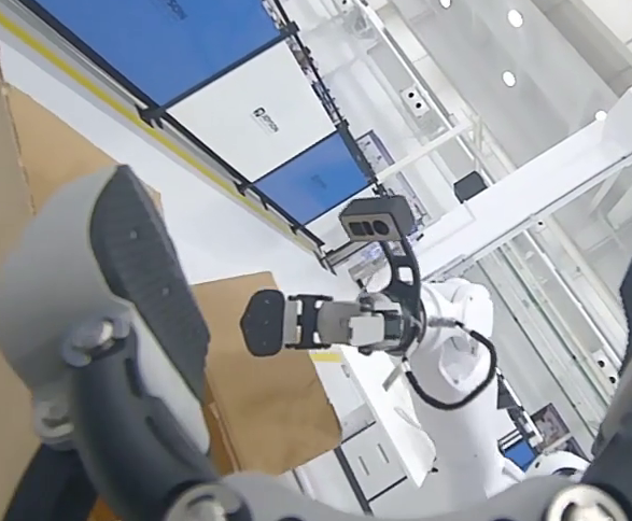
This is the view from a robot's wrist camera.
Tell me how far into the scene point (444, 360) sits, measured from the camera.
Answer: Point (444, 360) is at a depth of 0.508 m.
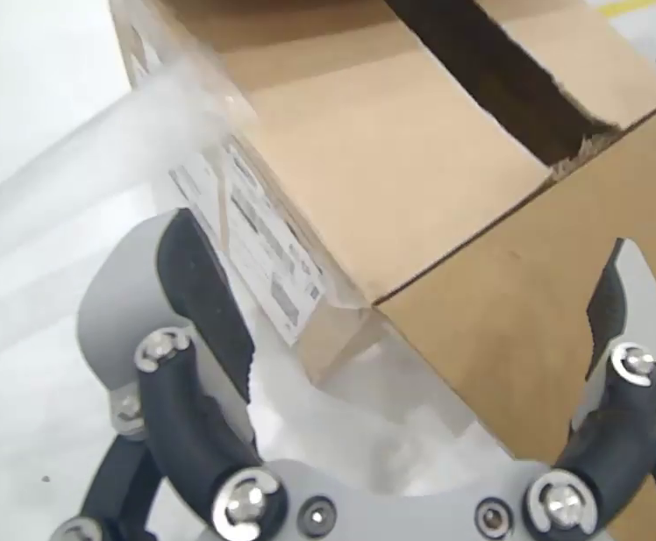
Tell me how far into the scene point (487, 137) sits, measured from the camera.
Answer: Point (487, 137) is at a depth of 0.184 m.
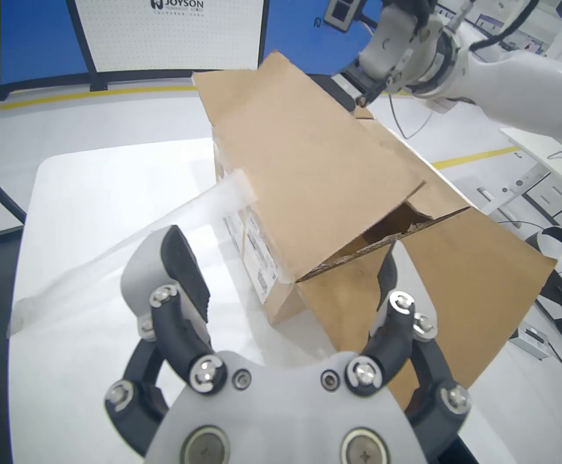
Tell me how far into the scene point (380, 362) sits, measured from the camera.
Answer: Point (380, 362) is at a depth of 0.063 m.
